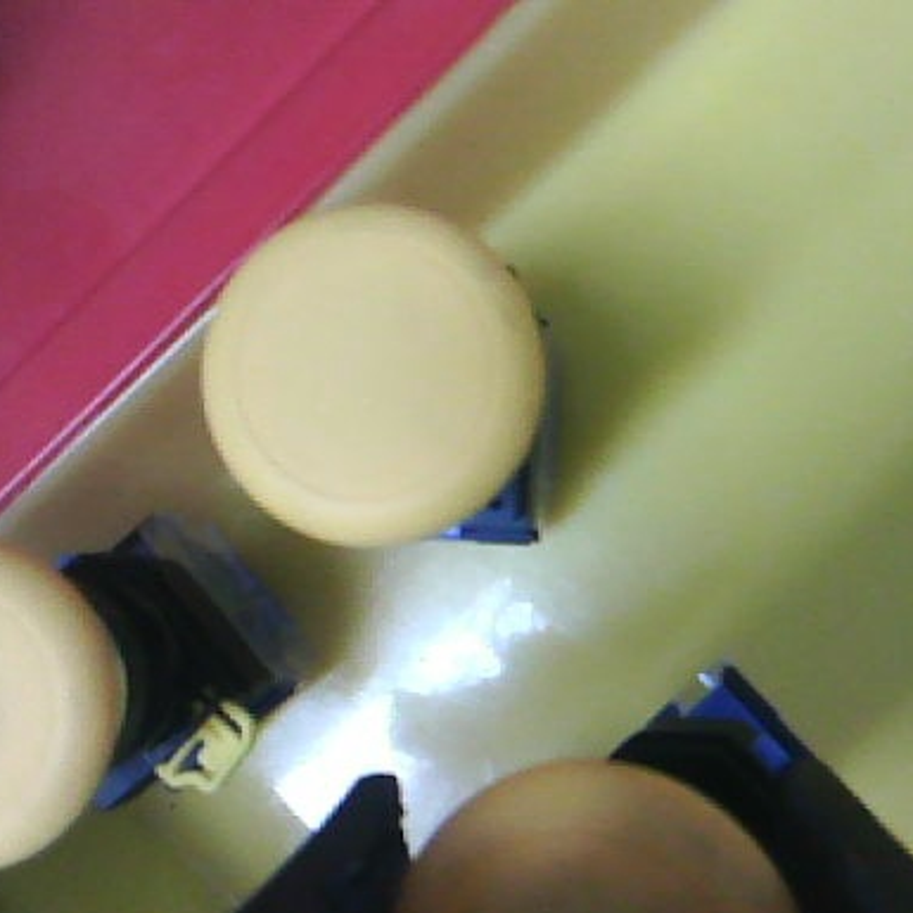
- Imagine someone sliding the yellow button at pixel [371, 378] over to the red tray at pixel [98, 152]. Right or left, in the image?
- Left.
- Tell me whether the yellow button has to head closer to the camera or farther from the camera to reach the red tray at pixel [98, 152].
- Farther.
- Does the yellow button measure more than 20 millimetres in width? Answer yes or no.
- Yes.
